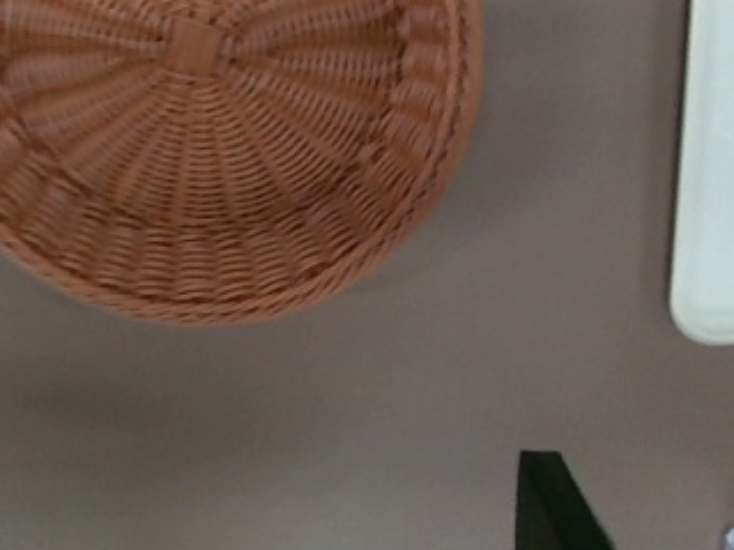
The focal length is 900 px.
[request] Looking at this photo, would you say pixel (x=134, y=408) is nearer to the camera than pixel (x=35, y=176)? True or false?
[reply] false
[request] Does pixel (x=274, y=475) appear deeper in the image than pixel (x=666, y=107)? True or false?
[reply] true
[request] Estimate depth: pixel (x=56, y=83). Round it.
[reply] The camera is 48 centimetres from pixel (x=56, y=83).
